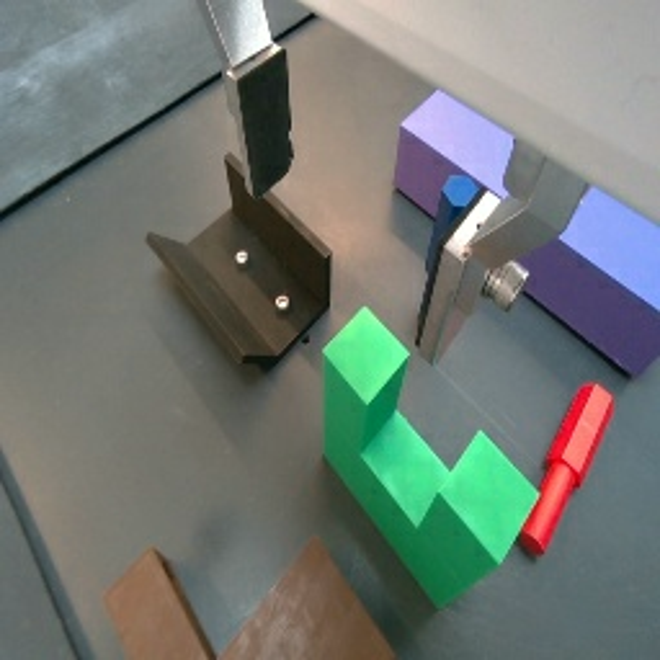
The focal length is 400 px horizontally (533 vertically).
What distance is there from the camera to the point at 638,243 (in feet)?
0.930

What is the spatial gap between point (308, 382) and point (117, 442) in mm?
137

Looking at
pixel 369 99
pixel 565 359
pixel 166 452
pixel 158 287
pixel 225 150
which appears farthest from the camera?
pixel 369 99

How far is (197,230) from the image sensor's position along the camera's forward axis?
365mm

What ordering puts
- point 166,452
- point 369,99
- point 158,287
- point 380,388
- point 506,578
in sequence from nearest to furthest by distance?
point 380,388, point 506,578, point 166,452, point 158,287, point 369,99

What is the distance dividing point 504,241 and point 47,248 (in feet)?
1.276

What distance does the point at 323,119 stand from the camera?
434mm

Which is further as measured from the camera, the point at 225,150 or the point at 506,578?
the point at 225,150

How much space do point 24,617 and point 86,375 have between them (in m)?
0.126

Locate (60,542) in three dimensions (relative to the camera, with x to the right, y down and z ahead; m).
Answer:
(-0.165, 0.101, 0.251)

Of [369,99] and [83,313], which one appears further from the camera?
[369,99]

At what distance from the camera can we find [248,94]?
0.129m

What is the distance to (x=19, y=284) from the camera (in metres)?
0.339

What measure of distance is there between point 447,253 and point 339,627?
0.163 metres

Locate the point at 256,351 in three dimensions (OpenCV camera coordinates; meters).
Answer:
(-0.046, 0.012, 0.280)

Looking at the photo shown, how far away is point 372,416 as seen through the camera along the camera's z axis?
198mm

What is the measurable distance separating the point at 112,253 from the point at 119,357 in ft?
0.281

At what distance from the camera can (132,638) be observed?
20.3cm

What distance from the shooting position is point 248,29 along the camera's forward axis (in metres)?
0.123

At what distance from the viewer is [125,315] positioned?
32.4 centimetres

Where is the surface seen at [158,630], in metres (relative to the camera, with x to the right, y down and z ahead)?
(-0.084, 0.116, 0.204)

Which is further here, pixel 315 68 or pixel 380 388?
pixel 315 68

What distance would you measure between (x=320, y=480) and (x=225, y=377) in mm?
92
